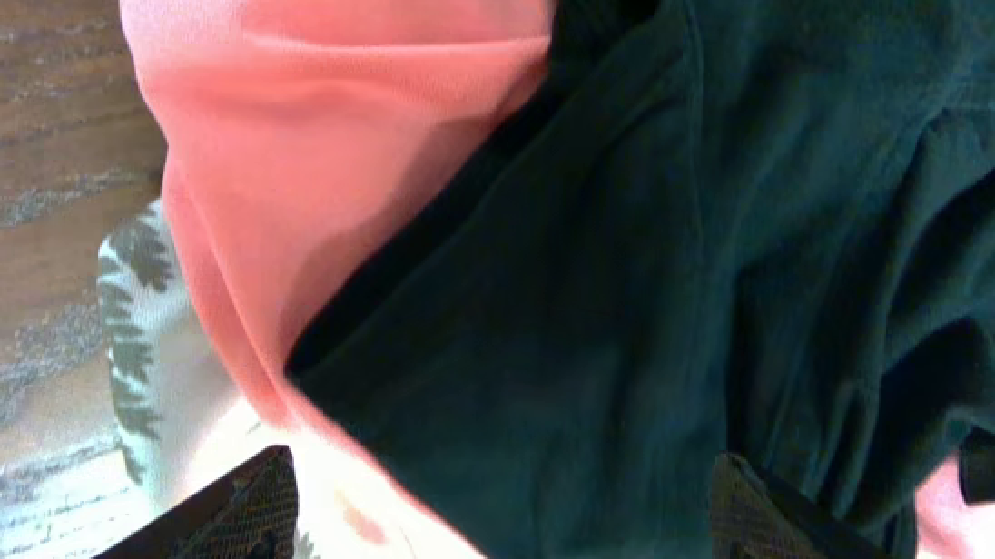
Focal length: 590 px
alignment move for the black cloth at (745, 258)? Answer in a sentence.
The planar move that aligns the end effector with the black cloth at (745, 258) is 2.1 inches right and 0.9 inches up.
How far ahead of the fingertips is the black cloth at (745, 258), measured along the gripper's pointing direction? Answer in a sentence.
Counting only the direction the gripper points, the black cloth at (745, 258) is ahead of the jaw tips by 1.9 inches.
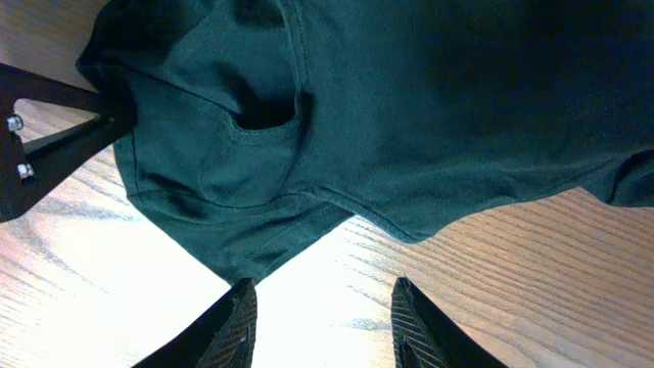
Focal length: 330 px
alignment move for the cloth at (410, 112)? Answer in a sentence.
The planar move that aligns the end effector with the cloth is 1.8 inches right and 1.3 inches up.
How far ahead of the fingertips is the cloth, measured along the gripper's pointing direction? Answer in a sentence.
Counting only the direction the gripper points, the cloth is ahead of the jaw tips by 4.0 inches.
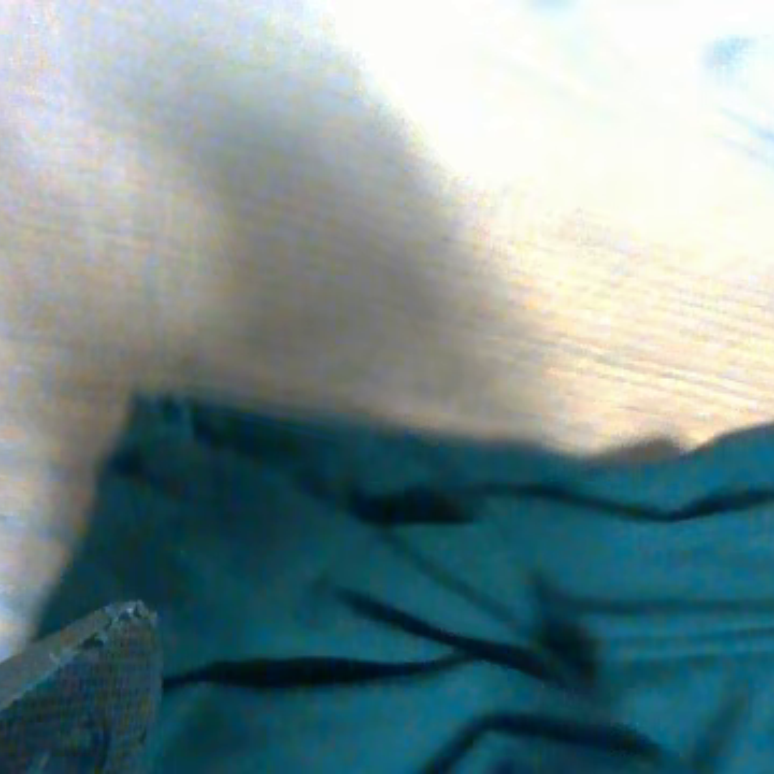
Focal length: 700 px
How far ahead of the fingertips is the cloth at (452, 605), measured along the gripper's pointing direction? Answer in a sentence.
Counting only the direction the gripper points, the cloth is ahead of the jaw tips by 3.3 inches.
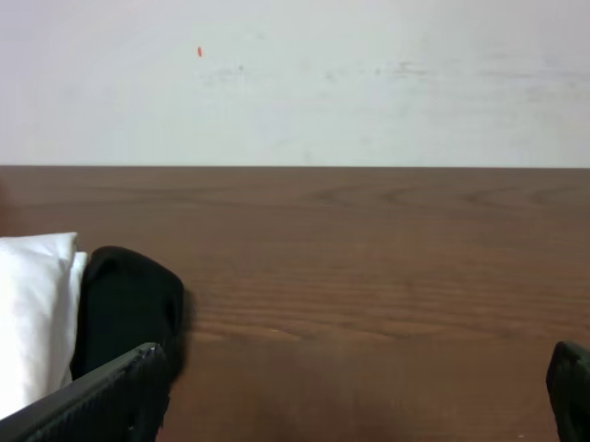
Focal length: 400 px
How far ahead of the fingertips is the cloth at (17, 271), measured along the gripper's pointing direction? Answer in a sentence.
Counting only the direction the gripper points, the cloth at (17, 271) is ahead of the jaw tips by 5.7 inches.
